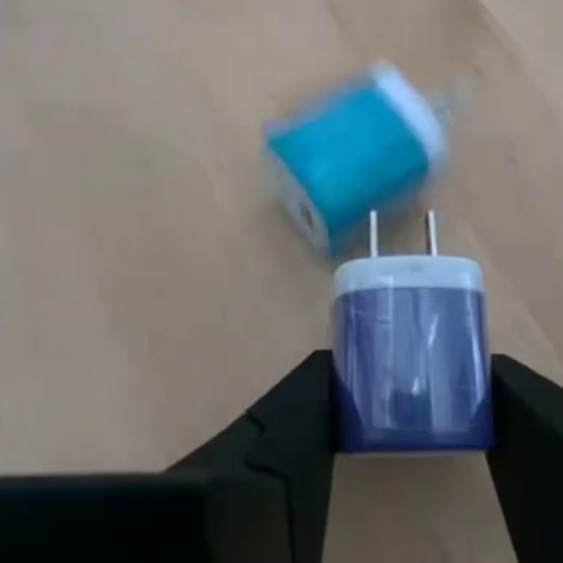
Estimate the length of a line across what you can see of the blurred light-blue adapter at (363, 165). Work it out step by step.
Physical size ≈ 2.7 cm
Opposite edges: (325, 97), (387, 209)
Size in pixels = √((387 − 325)² + (209 − 97)²) = 128 px
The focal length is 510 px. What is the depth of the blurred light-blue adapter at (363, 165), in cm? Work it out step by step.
Distance from the camera = focal length × physical size / size in pixels = 510 × 2.7 / 128 = 10.8 cm
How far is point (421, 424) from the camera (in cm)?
7.9
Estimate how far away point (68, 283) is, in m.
0.119
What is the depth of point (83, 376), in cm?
11.1
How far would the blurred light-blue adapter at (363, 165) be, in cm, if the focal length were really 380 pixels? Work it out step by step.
Distance from the camera = focal length × physical size / size in pixels = 380 × 2.7 / 128 = 8.0 cm
